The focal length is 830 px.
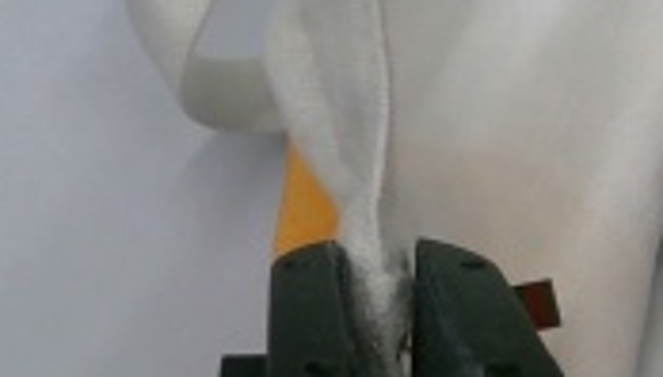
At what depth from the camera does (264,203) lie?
0.224m

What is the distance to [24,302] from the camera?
22.7 cm

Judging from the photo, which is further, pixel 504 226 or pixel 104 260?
pixel 104 260

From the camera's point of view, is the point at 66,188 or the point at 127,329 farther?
the point at 66,188

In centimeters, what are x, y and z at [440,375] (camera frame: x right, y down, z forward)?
(1.2, 2.0, 8.8)

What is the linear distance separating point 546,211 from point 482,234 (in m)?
0.013

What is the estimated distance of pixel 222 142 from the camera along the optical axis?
0.235 metres

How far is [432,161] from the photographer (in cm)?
18.3

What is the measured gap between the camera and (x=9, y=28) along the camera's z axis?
0.271 m

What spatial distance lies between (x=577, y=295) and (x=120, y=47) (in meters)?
0.165

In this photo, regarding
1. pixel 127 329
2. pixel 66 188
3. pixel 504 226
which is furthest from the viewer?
pixel 66 188

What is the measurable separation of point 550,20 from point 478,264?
3.93 inches

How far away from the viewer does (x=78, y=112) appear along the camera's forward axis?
25.1 cm

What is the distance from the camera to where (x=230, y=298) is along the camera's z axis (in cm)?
21.4

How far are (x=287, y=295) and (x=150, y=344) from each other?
0.128 meters

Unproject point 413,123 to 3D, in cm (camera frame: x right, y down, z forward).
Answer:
(1.8, -1.4, 19.0)

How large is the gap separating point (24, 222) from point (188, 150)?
0.053m

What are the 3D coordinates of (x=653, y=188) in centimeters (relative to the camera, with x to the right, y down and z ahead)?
(6.2, 0.0, 16.3)

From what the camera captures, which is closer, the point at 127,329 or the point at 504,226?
the point at 504,226

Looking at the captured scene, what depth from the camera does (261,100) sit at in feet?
0.680

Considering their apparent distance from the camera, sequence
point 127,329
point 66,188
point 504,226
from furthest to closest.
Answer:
point 66,188
point 127,329
point 504,226

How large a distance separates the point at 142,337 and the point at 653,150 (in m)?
0.132

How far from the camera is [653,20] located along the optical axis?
0.573 feet
